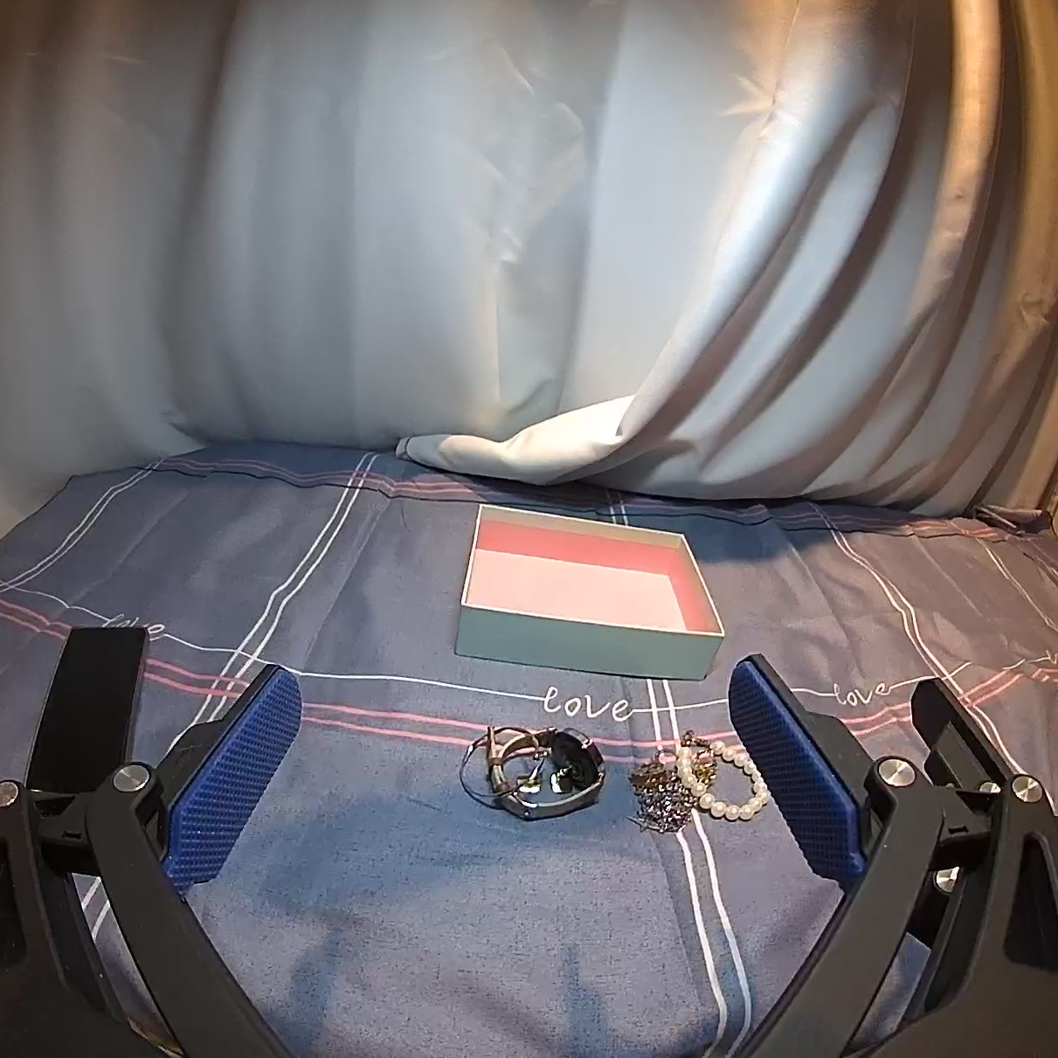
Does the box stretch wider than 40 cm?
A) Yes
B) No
B) No
